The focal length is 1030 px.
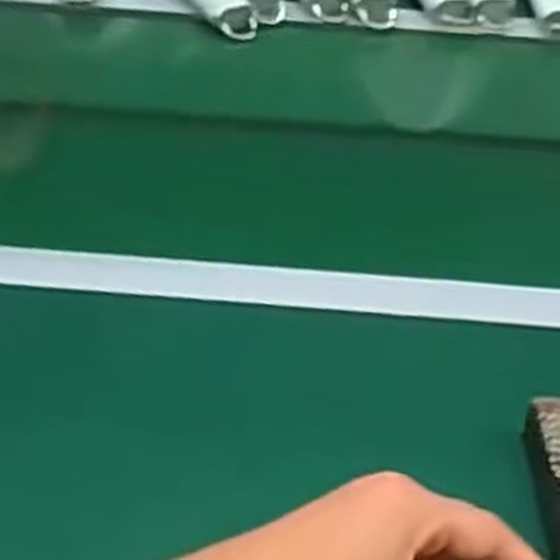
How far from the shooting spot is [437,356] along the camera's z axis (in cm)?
59.5

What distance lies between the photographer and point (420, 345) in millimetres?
595

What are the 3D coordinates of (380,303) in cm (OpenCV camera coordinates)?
(6.4, 1.5, 65.3)

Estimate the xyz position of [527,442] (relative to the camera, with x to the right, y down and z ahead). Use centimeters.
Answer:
(13.5, 8.8, 55.4)

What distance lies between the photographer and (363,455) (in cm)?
58.2

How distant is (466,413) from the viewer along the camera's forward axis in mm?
593

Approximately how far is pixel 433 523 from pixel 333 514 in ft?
0.130

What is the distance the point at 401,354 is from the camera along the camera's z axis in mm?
594

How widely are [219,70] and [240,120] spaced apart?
0.230 ft

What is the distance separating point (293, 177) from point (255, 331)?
0.813m

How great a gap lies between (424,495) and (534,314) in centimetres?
26.4

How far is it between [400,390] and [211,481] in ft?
0.402

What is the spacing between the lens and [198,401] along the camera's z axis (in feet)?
1.877

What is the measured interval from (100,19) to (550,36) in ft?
1.503

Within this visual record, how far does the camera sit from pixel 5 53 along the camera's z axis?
1.156 metres

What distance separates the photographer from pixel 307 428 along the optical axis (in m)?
0.577

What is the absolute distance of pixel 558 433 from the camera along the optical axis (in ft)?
1.778

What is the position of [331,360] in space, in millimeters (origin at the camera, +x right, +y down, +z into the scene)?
(29, 46, 586)
